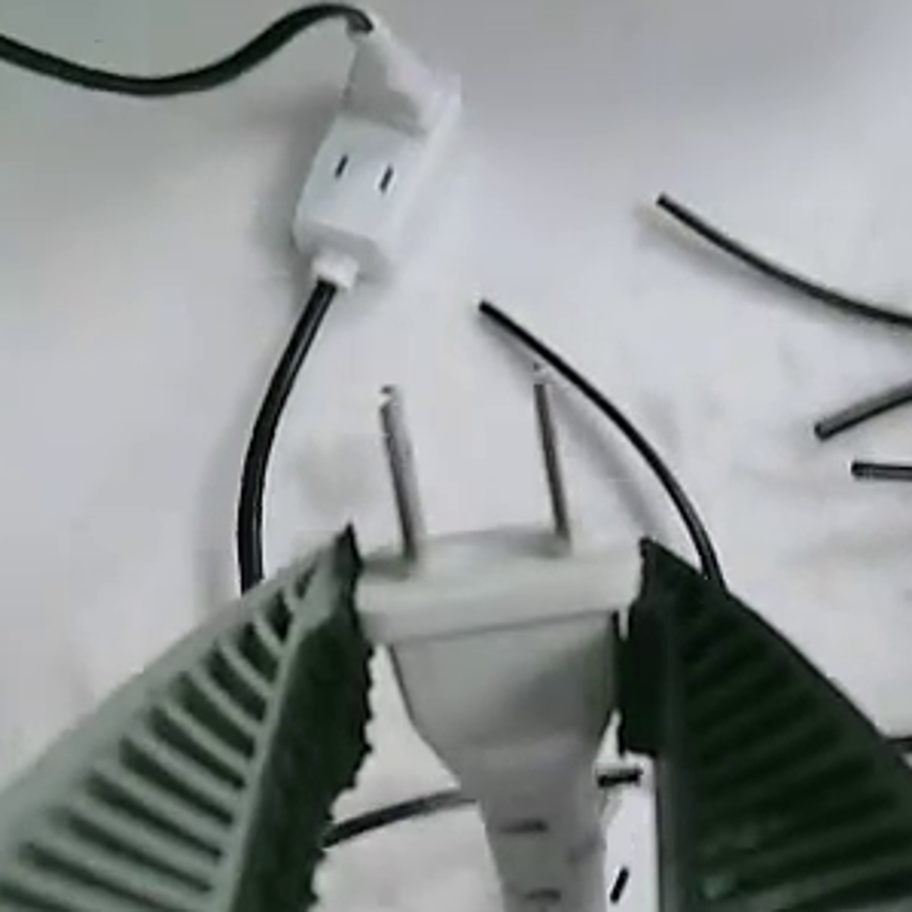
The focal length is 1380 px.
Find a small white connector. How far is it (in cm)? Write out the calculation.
Location: (379, 154)
Edge pixels: (334, 281), (416, 55)
Size in pixels = sqrt((416 - 334)^2 + (281 - 55)^2) = 240 px
True size: about 5.7 cm
Depth = focal length * true size / size in pixels = 1380 * 5.7 / 240 = 32.8 cm
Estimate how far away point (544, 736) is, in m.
0.125
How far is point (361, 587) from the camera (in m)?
0.122
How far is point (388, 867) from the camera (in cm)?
28.0
